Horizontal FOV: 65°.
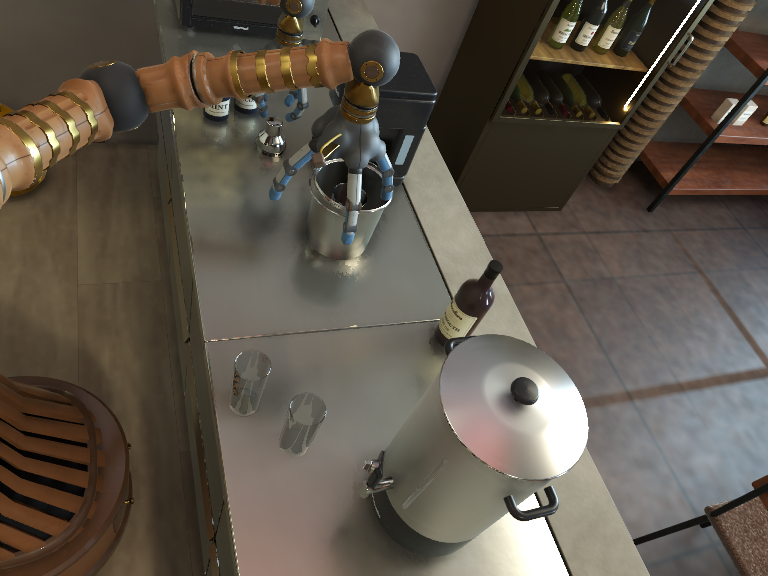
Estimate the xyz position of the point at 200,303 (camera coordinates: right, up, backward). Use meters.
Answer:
(-0.396, -0.033, -1.294)

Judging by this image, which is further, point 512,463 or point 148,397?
point 148,397

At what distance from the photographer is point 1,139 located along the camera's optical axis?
720 millimetres

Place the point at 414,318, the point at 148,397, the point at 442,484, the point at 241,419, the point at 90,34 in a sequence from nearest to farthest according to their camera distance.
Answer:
1. the point at 442,484
2. the point at 241,419
3. the point at 414,318
4. the point at 148,397
5. the point at 90,34

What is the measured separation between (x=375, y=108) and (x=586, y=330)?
7.346ft

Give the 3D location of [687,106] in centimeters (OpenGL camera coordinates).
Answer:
(174.2, 104.2, -344.2)

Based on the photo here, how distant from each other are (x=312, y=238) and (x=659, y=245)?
273.1cm

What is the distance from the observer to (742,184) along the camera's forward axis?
3.849 meters

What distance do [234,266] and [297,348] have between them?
0.255 meters

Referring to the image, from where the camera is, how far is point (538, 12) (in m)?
2.344

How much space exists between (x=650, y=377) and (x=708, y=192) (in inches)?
60.54

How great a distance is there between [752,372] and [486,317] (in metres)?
2.281

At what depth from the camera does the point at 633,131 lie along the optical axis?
3.437 m

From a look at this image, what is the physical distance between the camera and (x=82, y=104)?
83.9 centimetres

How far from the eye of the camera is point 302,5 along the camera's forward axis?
1302 millimetres

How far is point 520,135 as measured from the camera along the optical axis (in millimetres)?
2846

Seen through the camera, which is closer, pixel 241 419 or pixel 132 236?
pixel 241 419

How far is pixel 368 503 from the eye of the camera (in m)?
1.129

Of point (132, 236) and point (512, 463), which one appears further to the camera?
point (132, 236)

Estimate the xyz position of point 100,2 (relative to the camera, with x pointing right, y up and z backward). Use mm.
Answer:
(-1074, 1081, -2271)

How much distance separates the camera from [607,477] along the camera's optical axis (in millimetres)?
2424

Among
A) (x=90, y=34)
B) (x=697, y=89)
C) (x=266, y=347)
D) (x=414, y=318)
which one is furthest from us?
(x=697, y=89)

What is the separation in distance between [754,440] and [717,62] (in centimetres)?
212.1
